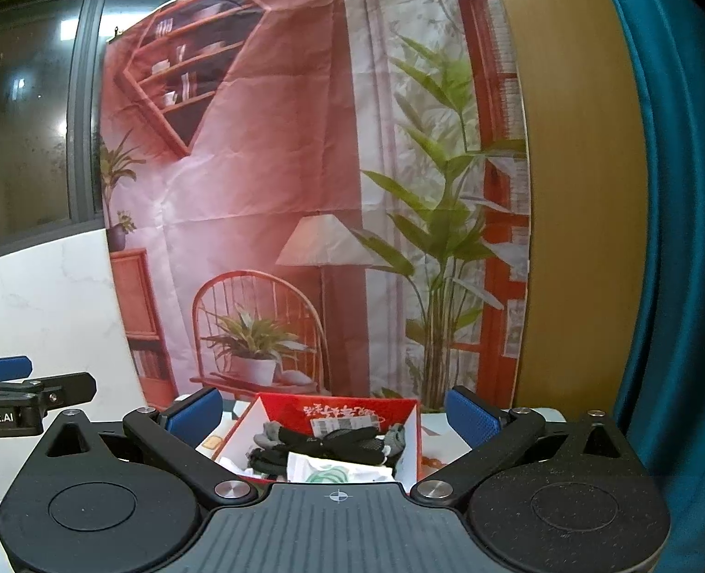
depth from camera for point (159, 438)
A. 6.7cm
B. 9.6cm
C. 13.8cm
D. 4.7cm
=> A
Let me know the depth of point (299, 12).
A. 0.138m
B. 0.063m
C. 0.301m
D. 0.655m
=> D
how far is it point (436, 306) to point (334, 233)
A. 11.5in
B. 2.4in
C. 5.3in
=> A
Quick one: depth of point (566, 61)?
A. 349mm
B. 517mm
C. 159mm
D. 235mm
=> B
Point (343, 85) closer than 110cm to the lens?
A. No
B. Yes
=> B
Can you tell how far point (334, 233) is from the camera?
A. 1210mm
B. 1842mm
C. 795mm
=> C
